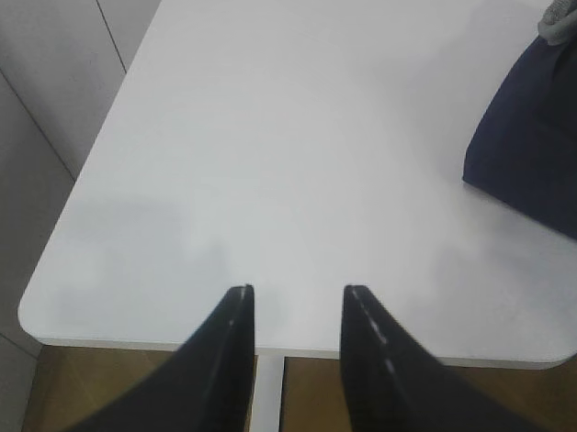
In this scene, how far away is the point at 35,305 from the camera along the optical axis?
1.204ft

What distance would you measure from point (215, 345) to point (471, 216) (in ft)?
1.166

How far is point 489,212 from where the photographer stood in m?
0.398

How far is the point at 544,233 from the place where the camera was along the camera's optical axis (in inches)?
15.02

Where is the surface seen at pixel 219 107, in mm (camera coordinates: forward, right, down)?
(504, -78, -122)

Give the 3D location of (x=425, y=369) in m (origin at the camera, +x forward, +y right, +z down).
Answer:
(0.079, 0.024, 0.026)

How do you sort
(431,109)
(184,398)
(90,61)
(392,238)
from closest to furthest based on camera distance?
1. (184,398)
2. (392,238)
3. (431,109)
4. (90,61)

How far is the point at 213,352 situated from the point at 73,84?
1.207 metres

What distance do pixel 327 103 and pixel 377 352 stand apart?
44.2cm

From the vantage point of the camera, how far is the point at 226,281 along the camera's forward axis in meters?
0.372

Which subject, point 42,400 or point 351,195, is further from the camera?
point 42,400

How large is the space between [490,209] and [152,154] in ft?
1.079

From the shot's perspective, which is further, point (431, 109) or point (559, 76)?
point (431, 109)

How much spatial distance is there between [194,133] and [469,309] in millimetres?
316

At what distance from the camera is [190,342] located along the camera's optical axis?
0.291 feet

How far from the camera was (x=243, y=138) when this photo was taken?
47.3 cm

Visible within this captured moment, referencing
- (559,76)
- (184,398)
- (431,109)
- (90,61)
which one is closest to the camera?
(184,398)

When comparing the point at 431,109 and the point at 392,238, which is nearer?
the point at 392,238

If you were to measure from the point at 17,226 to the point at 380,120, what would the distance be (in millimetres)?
1035

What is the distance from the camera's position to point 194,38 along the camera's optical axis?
1.941 feet

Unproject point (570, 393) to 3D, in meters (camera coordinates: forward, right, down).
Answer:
(1.161, 0.709, 0.446)

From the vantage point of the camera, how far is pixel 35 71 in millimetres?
1062

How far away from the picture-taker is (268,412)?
1232mm
